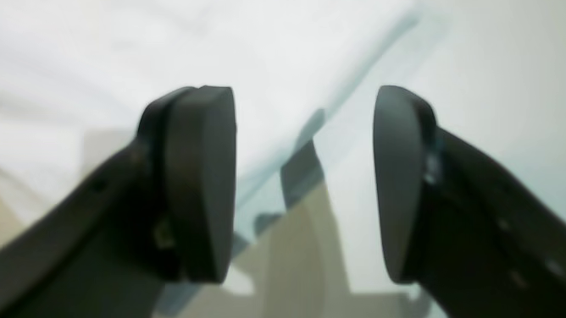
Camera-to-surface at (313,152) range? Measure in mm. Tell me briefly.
It's 186 mm away.
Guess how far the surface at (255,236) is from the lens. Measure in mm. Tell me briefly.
It's 188 mm away.
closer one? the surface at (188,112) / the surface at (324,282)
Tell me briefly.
Pretty sure it's the surface at (188,112).
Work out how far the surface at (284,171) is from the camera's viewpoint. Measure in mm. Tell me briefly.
186 mm, roughly.
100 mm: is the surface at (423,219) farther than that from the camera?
No
